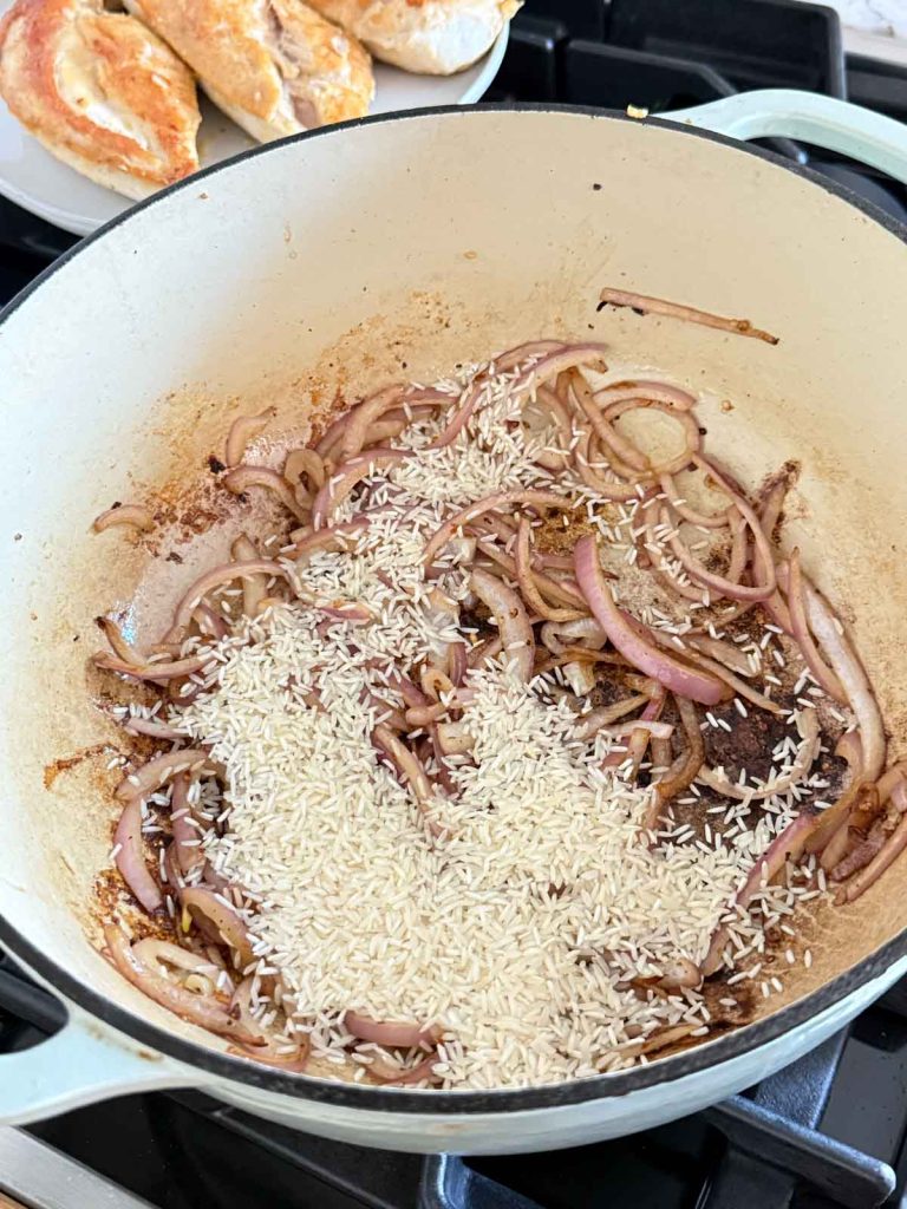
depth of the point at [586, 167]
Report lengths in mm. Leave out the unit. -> 488
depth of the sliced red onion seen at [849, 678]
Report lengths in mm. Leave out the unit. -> 488
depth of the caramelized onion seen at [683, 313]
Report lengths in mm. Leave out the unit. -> 515
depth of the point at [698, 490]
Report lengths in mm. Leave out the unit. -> 526
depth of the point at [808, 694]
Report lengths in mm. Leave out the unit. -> 492
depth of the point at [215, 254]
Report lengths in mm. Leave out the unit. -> 484
